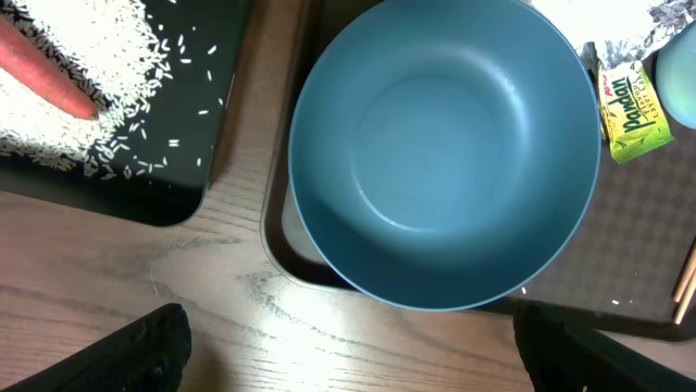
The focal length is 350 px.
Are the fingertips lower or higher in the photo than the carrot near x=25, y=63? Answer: Lower.
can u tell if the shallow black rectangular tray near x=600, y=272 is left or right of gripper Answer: Right.
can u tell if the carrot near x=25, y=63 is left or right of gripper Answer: Left.
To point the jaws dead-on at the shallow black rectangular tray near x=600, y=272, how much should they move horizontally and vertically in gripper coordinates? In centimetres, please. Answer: Right: 21.6 cm, down: 11.9 cm.
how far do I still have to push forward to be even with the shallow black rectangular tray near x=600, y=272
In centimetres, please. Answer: 17.2 cm.
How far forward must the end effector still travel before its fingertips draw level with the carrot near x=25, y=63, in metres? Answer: 0.149 m.
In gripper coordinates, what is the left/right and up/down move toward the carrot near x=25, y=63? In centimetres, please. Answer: Left: 19.2 cm, up: 5.2 cm.
